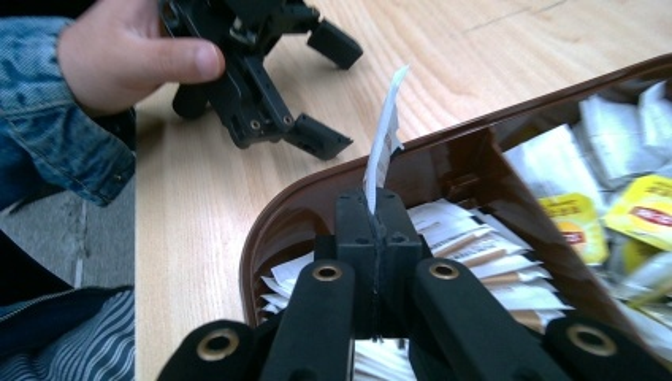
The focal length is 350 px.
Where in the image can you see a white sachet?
[384,143]

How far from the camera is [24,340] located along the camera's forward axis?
0.29m

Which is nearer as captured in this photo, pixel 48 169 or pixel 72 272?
pixel 48 169

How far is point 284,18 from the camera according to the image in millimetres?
227

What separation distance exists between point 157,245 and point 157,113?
127mm

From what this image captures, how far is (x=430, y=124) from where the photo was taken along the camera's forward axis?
241mm

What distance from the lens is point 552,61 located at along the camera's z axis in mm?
255

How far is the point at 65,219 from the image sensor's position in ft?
3.55

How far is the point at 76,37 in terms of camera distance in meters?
0.19

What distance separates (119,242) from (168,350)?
0.98 meters

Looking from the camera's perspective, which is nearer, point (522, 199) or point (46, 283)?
point (522, 199)

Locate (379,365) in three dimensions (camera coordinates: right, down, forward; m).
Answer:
(0.016, 0.062, 0.121)

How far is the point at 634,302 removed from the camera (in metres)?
0.13

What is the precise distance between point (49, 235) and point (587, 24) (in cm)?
136.9

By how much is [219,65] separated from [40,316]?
0.29 meters

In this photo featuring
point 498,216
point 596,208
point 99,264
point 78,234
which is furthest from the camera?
point 78,234

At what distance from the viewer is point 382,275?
0.261ft

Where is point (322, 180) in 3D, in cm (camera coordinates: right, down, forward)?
(-0.6, -0.5, 15.5)
